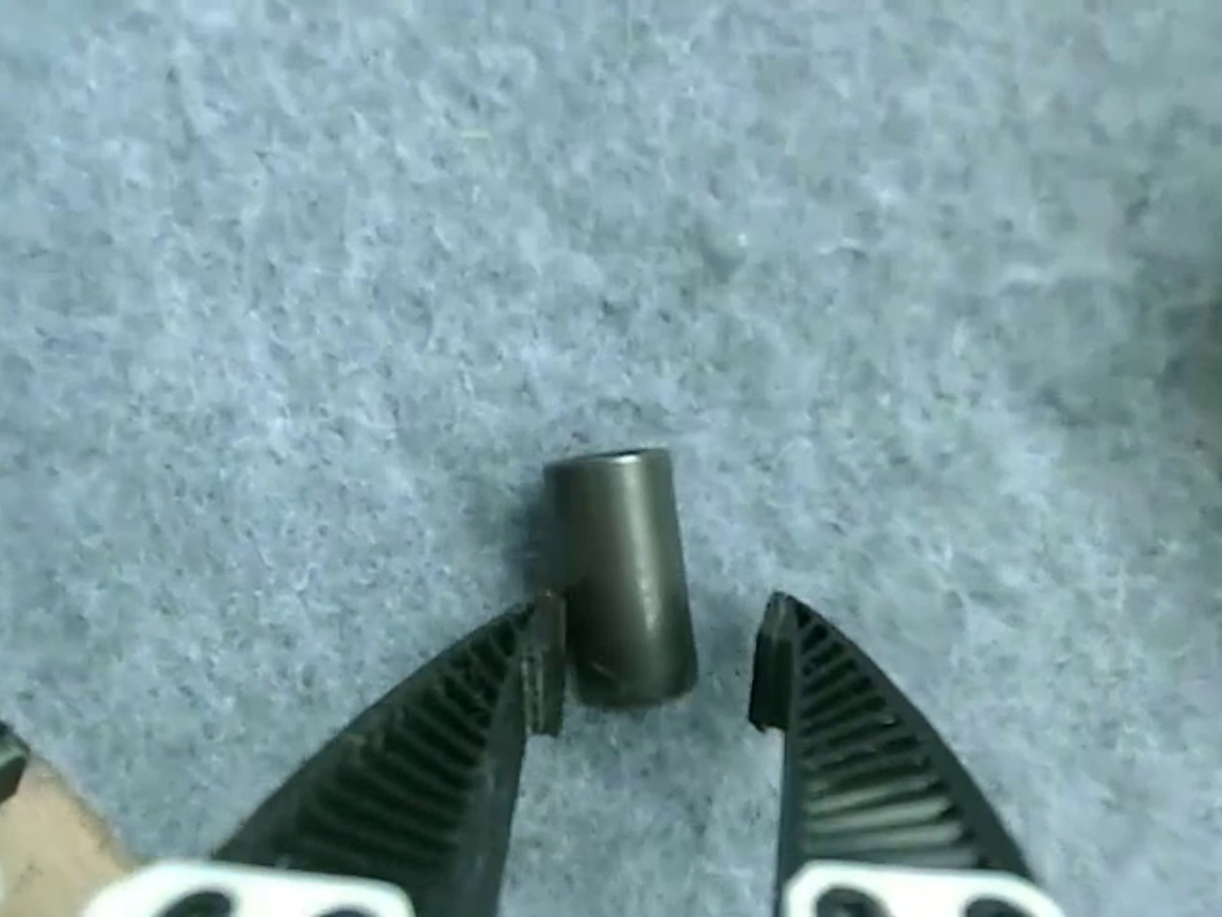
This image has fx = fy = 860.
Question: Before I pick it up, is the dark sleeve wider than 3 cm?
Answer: No.

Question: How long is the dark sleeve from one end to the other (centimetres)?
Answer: About 3.4 cm.

